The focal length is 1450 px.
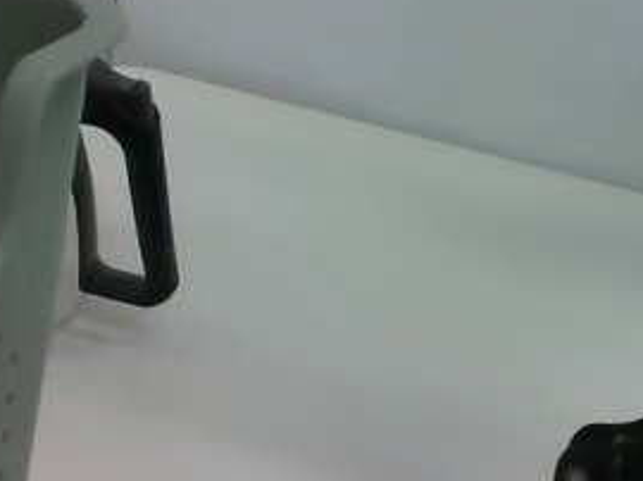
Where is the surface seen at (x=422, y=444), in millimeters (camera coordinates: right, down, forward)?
(39, 79, 563)

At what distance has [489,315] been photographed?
0.68 m

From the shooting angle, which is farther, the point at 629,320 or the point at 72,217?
the point at 629,320

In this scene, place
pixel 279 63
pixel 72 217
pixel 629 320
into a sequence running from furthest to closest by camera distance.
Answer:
pixel 279 63
pixel 629 320
pixel 72 217

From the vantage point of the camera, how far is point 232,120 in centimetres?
87.3

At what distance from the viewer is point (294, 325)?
2.089 feet

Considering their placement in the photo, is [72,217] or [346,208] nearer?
[72,217]

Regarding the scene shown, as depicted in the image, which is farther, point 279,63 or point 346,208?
point 279,63

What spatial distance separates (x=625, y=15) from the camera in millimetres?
865

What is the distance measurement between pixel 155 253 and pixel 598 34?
0.40m

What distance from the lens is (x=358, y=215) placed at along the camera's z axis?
76.7cm

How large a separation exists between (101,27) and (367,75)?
600mm

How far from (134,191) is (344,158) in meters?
0.29

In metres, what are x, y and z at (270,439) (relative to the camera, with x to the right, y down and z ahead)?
(-0.019, 0.074, 0.548)

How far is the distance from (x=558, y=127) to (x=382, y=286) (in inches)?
10.13

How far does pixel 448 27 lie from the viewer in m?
0.89

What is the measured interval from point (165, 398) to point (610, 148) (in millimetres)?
427

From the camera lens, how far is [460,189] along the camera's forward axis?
2.728 ft

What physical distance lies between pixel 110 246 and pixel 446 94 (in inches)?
12.13

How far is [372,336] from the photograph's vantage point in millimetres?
640

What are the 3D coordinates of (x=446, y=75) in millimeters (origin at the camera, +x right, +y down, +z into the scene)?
(78, -104, 902)

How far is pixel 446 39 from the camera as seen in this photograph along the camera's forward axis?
89.4 cm

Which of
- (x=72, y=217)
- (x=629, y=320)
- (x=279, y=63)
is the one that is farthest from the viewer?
(x=279, y=63)
